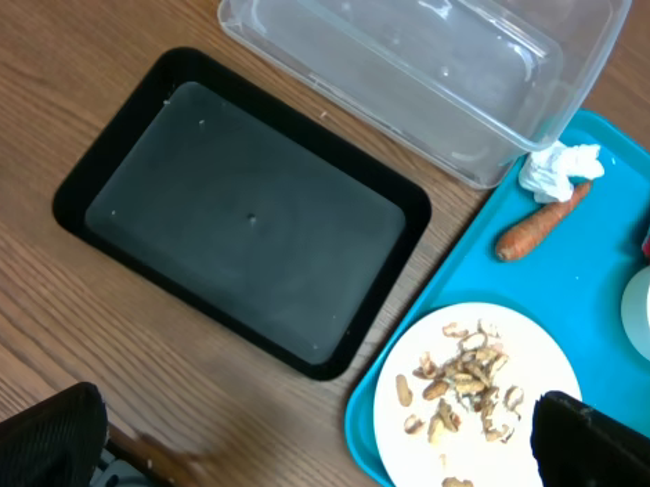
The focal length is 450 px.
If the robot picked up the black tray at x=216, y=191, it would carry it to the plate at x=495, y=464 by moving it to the right in the frame.
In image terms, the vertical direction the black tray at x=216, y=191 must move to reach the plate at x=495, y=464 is down.
